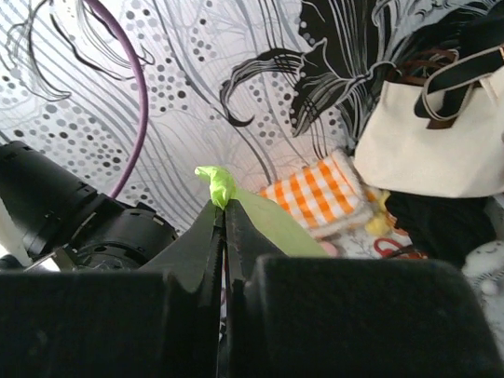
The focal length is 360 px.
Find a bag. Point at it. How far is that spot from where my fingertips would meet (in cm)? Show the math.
Where the fingertips would meet: pixel (222, 204), depth ≈ 14.9 cm
Bag: pixel (457, 150), depth ≈ 58.9 cm
Ahead = object depth − fingertip depth = 58.9 − 14.9 = 44.0 cm
Right of the fingertips ≈ 38.7 cm
Down from the fingertips ≈ -3.4 cm
Total distance = √(ahead² + right² + down²) = √(44.0² + 38.7² + (-3.4)²) = 58.7 cm
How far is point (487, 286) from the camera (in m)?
0.56
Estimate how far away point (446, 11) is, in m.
0.67
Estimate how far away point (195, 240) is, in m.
0.10
